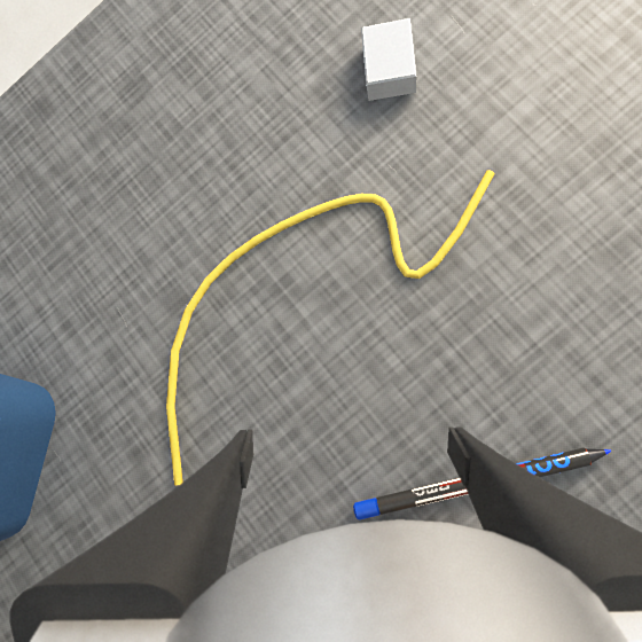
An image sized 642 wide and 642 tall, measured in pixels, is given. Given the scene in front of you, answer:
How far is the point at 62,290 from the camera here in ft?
0.964

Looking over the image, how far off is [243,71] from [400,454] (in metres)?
0.235

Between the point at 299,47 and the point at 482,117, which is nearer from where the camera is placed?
the point at 482,117

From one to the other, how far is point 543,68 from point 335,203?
13.1 cm

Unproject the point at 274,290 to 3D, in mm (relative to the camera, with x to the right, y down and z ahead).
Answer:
(-26, -17, 271)

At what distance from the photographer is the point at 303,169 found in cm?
27.6

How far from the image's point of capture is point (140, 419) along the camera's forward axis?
0.276 metres

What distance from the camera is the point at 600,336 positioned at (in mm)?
240

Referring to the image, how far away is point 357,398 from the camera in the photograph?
0.843 ft

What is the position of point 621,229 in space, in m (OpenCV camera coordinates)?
(0.150, -0.045, 0.243)

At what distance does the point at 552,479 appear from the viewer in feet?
0.776

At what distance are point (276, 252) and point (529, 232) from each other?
0.133 m

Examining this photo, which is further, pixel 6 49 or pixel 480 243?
pixel 6 49

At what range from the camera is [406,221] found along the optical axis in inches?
10.33

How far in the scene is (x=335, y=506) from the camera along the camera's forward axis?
0.253 m

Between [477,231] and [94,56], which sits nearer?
[477,231]

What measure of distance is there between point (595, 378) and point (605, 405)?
1.3cm
